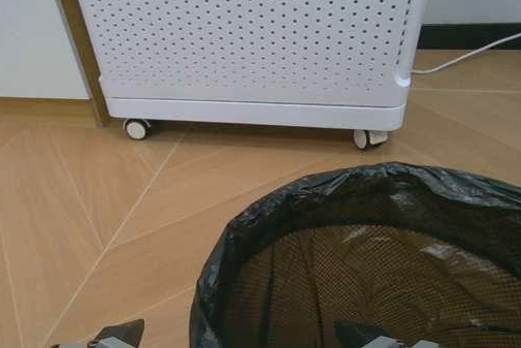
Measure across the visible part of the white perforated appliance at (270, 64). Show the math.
True span ≈ 54.1 cm
Endpoints: (99, 64), (412, 64)
Apparent span = 412 - 99 = 313 px
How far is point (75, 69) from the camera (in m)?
0.815
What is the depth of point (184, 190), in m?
0.720
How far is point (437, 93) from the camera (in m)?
0.878
